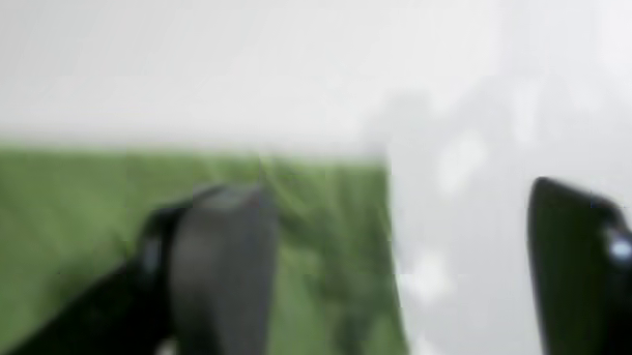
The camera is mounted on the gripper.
How far does the point at (200, 319) lie from the point of view of this shot in centimetres? Format: JSON

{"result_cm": 8}

What's the distance to the point at (519, 287) from the camera position in centimetres? Format: JSON

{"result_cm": 26}

How far from the point at (267, 132) is the point at (433, 24) in centimetres? Format: JSON

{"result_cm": 10}

distance the point at (551, 99) and the point at (165, 102)
Report lengths in centimetres. Format: JSON

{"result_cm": 19}

Give the depth of the point at (267, 132) relative to the camera. Report lengths in centimetres. Format: JSON

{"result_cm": 29}

Tell me the distance from the camera to the point at (165, 102). Report lengths in centimetres. Format: JSON

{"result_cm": 29}

How far away from the viewer does the point at (551, 99) sit in centimetres? Format: JSON

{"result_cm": 27}

Based on this photo, what's the distance between the point at (171, 79) and the point at (200, 319) in centimetres? Format: JSON

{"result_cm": 23}

